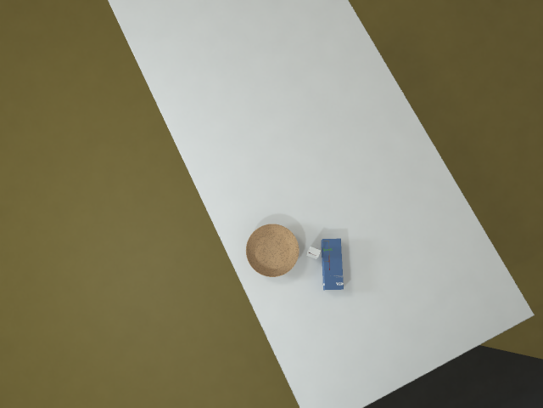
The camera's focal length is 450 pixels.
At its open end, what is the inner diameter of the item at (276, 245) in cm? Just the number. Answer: 12.8
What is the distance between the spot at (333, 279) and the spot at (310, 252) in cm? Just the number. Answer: 8.7
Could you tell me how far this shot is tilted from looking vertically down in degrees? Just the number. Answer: 12
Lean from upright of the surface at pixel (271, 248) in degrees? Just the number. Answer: 90
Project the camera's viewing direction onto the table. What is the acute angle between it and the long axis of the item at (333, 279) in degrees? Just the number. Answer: 2
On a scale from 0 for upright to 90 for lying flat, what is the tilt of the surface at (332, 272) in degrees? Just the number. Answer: 90
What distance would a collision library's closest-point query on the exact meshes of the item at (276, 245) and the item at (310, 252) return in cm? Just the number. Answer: 2.0
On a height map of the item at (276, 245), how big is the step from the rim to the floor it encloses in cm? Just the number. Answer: 2.7
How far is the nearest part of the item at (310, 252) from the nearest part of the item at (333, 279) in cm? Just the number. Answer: 0.8
